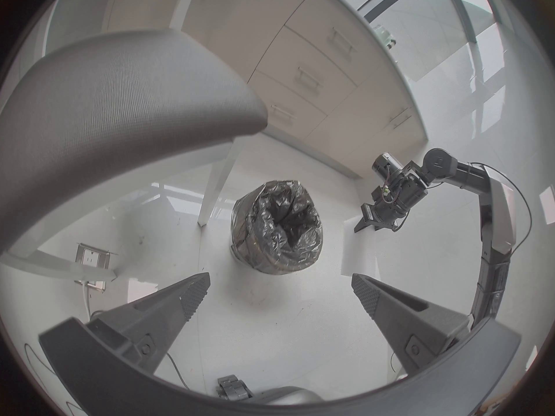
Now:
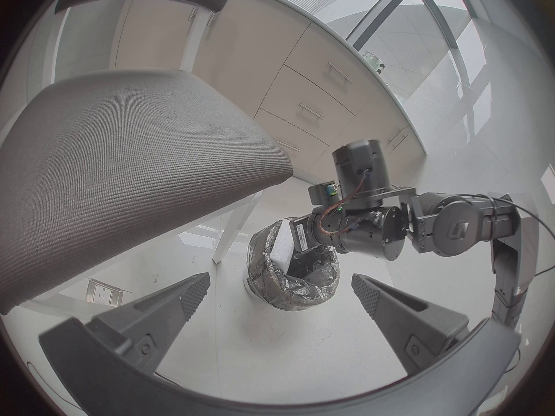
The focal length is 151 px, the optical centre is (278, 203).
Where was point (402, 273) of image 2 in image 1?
[388, 253]
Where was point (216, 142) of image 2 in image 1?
[182, 87]
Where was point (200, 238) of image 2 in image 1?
[186, 201]
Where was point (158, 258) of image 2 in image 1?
[144, 220]
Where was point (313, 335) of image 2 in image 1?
[294, 303]
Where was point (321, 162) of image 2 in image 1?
[318, 132]
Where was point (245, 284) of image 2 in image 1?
[229, 251]
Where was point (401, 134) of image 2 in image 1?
[405, 114]
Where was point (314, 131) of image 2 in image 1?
[312, 98]
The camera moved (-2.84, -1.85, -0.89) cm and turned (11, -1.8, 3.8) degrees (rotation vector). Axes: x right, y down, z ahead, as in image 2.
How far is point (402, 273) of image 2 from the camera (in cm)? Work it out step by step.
Same point in image 1: (388, 253)
Lens distortion: too large to triangulate
Estimated depth ≈ 88.2 cm
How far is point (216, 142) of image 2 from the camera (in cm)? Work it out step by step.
Same point in image 1: (182, 87)
Lens distortion: too large to triangulate
Estimated depth ≈ 12.0 cm
